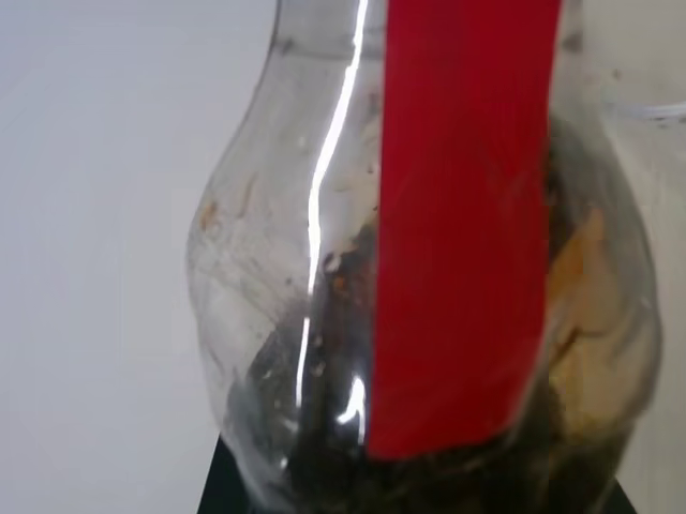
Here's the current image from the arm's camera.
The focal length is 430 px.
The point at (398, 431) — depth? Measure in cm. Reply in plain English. The point at (398, 431) is at a depth of 7.0 cm.
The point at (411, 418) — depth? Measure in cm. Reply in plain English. The point at (411, 418) is at a depth of 8.3 cm.
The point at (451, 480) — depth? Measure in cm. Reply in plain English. The point at (451, 480) is at a depth of 6.1 cm.
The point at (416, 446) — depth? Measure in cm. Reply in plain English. The point at (416, 446) is at a depth of 6.4 cm.
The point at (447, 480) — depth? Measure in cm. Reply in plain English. The point at (447, 480) is at a depth of 6.1 cm.
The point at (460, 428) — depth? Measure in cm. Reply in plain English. The point at (460, 428) is at a depth of 7.3 cm.
